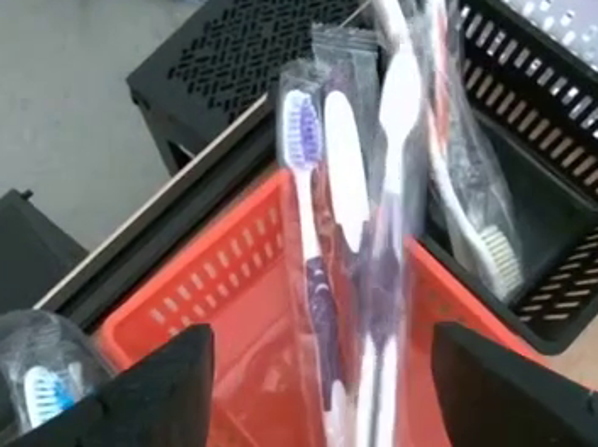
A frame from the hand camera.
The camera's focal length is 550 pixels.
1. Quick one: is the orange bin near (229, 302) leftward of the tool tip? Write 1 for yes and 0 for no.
1
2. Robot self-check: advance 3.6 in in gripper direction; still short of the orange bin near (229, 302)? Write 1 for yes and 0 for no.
1
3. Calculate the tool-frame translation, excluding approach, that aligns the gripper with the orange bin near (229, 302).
left by 1.1 in, down by 2.2 in
